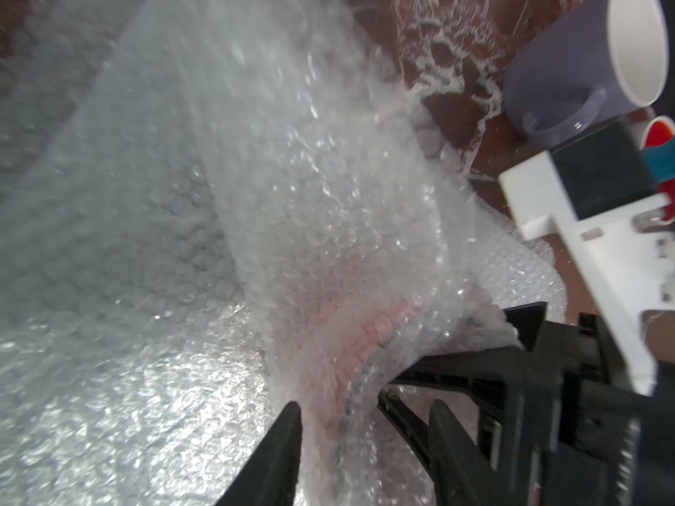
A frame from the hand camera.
Q: The mug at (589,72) lands on which side, left or right, if the image is flipped top-to-bottom?
[A] left [B] right
A: B
Q: Once the photo is flipped left to right, which side of the frame holds the mug, left or right?
[A] left [B] right
A: A
